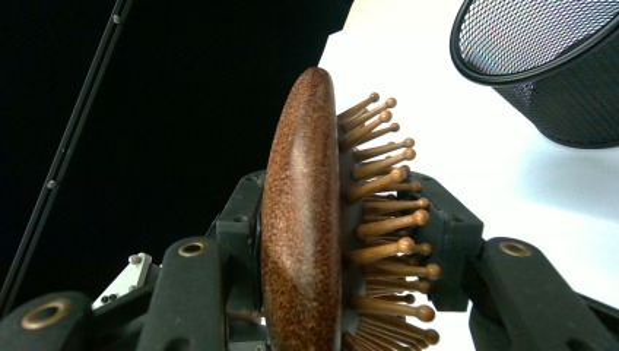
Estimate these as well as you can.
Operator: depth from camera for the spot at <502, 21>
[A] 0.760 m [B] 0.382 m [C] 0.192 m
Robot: [C]
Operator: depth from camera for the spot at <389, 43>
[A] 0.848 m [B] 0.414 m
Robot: [B]
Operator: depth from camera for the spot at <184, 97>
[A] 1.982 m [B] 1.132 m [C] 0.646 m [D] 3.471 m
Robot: [B]
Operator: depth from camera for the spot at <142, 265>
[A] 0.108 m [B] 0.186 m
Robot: [B]
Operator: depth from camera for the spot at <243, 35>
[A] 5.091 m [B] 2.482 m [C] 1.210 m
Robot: [C]
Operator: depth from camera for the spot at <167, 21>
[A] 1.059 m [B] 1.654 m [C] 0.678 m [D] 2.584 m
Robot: [A]
